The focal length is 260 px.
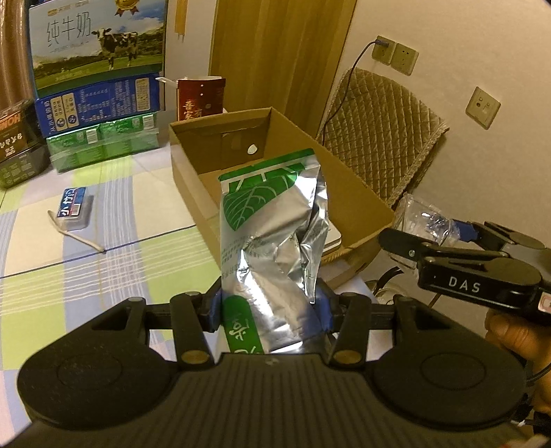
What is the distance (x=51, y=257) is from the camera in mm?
311

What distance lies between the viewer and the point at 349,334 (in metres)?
0.071

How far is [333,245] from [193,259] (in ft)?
0.722

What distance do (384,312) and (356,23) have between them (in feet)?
3.226

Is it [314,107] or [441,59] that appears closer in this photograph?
[441,59]

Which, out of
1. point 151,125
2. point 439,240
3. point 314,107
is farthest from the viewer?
point 314,107

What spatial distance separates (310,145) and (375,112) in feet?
1.463

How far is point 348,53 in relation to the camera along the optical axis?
77.5 centimetres

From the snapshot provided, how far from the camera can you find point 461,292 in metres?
0.121

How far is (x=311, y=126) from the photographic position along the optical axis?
1015mm

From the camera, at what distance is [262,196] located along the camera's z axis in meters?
0.145

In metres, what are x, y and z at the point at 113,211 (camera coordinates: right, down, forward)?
(-0.289, -0.022, 0.400)

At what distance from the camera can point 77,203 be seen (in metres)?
0.356

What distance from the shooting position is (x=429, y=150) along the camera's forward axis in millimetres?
598

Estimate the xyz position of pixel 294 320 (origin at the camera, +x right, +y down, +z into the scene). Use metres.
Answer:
(0.009, 0.044, 0.113)

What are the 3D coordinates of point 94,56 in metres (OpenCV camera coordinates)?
(-0.325, -0.301, 0.308)

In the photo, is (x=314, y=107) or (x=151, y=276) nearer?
(x=151, y=276)

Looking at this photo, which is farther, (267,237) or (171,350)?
(171,350)

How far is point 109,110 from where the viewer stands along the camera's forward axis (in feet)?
1.337

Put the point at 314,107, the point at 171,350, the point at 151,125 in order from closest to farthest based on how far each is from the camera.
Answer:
1. the point at 171,350
2. the point at 151,125
3. the point at 314,107

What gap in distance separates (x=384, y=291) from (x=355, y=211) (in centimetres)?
23.6

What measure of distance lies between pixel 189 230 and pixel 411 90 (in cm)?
73.1

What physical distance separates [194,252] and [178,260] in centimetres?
2.8
